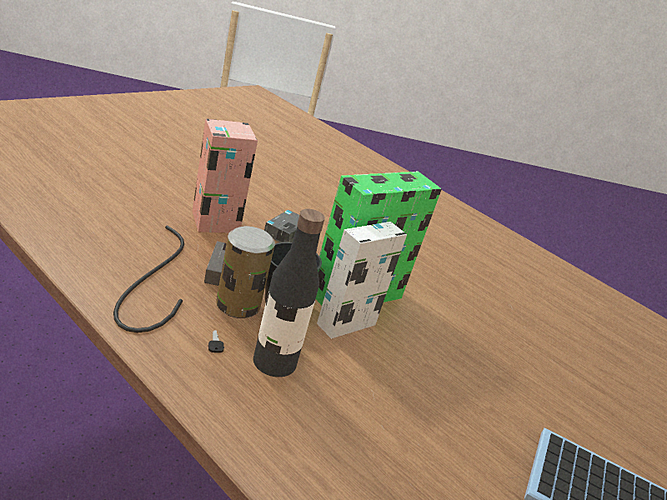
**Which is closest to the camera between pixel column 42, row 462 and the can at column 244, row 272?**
The can at column 244, row 272 is closer.

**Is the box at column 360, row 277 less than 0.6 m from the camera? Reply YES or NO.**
NO

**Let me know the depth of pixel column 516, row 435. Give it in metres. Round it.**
Looks like 0.84 m.

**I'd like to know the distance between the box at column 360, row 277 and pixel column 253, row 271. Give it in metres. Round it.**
It comes to 0.15 m.

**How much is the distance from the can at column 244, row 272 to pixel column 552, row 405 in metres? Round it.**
Around 0.49 m.

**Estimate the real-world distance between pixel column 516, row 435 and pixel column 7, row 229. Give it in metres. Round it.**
Straight line: 0.80 m.

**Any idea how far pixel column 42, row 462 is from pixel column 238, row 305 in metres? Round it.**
Roughly 0.95 m.

